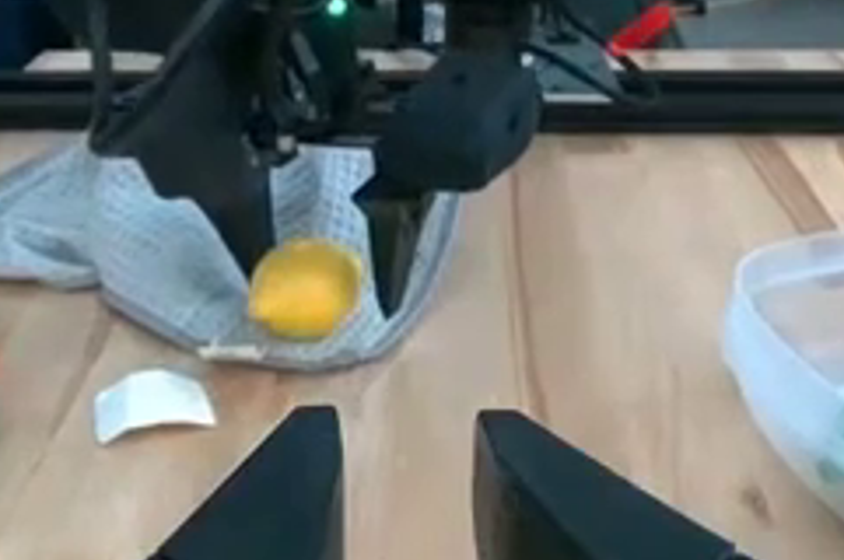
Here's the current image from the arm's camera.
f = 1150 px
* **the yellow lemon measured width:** 4.7 centimeters
